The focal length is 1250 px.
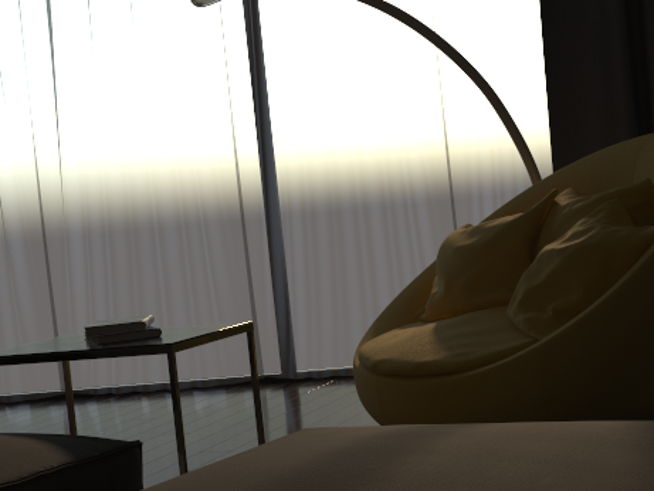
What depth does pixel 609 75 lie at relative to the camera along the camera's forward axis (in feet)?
18.2

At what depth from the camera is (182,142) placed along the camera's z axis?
21.6 feet

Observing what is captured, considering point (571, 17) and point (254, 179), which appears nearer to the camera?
point (571, 17)

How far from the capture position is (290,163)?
6.41 meters

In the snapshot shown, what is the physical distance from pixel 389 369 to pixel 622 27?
2.45m

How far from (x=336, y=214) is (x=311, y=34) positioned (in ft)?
3.02

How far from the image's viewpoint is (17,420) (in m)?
6.24

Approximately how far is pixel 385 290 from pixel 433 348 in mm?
2532

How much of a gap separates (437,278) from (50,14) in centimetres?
310

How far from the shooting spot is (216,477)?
2047mm

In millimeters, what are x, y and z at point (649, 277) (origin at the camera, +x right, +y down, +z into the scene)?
(890, 90, 3384)

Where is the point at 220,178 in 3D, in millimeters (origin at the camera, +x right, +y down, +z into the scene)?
(-536, -345, 6516)

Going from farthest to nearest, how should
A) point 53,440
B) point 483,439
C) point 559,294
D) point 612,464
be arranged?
point 559,294 > point 53,440 > point 483,439 > point 612,464

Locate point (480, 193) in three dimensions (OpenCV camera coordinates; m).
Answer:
(0.75, -0.25, 6.09)

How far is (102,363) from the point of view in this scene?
22.2 feet

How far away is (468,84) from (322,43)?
0.77 m

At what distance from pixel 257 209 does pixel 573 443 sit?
4.64 metres

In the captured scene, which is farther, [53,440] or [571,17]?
[571,17]

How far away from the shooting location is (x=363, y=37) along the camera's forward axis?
631cm

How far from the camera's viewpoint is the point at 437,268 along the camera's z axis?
14.5 feet

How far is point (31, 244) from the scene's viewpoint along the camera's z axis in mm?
6837

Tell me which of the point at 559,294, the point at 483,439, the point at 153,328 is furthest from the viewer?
the point at 559,294

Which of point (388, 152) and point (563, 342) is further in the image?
point (388, 152)
